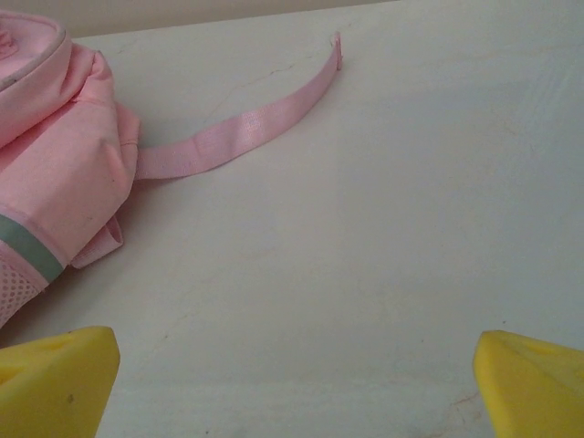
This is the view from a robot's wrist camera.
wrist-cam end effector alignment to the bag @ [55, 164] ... 4.5 inches to the left and 0.7 inches up.
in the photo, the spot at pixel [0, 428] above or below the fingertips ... Below.
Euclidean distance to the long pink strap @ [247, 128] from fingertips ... 7.4 inches.
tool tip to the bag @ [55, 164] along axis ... 3.7 inches.
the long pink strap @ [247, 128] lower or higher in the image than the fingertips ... Higher.
